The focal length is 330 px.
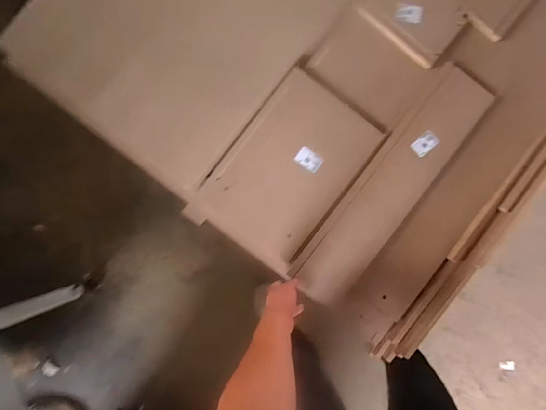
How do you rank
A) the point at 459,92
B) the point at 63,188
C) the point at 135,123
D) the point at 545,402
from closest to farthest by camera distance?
the point at 459,92 → the point at 135,123 → the point at 545,402 → the point at 63,188

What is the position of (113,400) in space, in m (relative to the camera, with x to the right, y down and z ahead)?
(-0.635, 0.784, 1.350)

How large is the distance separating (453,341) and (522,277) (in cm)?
37.7

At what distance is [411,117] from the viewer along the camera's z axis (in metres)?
0.806

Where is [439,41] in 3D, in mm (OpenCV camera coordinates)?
(413, -403, 800)

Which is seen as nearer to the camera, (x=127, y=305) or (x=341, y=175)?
(x=341, y=175)

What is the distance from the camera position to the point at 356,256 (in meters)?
0.807

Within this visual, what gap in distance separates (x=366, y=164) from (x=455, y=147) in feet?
0.719

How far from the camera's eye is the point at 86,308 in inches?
52.91

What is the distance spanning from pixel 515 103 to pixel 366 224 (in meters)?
0.580

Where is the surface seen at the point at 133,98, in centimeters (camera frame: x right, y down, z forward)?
(-35.2, -27.0, 89.1)

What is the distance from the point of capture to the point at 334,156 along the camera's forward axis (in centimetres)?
83.6

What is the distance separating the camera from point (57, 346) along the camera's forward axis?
52.07 inches

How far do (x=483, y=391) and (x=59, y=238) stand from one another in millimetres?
1986

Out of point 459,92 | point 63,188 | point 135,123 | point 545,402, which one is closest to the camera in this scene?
point 459,92

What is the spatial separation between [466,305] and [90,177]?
5.868 ft

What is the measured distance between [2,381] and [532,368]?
72.66 inches

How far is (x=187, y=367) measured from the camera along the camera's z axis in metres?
1.412

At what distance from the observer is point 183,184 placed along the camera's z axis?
82.3 cm

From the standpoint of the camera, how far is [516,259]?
1.242 metres

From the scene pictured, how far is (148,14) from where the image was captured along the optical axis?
91.2cm

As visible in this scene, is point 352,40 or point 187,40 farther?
point 187,40
